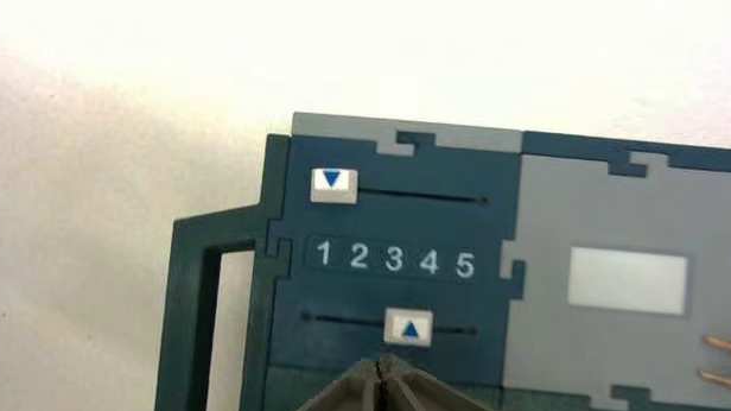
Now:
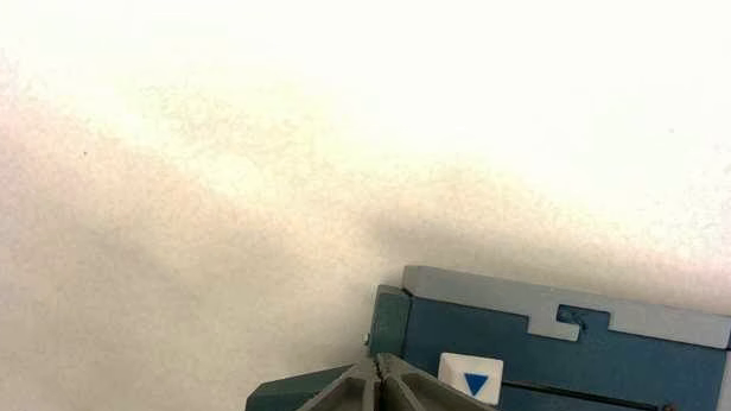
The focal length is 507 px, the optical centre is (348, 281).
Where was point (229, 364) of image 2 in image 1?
hidden
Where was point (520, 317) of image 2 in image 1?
[370, 142]
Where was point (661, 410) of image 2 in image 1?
[479, 201]
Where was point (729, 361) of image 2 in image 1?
[523, 162]
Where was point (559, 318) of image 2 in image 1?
[398, 141]
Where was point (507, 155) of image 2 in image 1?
[388, 71]
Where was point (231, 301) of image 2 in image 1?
[176, 204]
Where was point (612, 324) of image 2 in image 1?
[437, 142]
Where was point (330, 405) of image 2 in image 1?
on the gripper
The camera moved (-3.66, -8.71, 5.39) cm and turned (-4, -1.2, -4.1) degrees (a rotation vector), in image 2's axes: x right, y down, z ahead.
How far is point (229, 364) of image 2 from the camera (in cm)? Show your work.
Same point in image 1: hidden, so can't triangulate
Estimated depth ≈ 25.7 cm
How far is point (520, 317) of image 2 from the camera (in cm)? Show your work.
Same point in image 1: (370, 142)
Lens distortion: small
Without the rotation = (370, 142) rotated by (4, 1.2, 4.1) degrees = (393, 105)
Shift in y = 105 - 317 = -212 px
Pixels from centre = 105 - 281 = -176 px
Depth = (focal length · move down - pixels from centre · move ahead) / shift = (507 · (-8.71) - (-176) · 5.39) / (-212) = (-4415.97 - (-948.64)) / (-212) = -3467.33 / (-212) = 16.4 cm
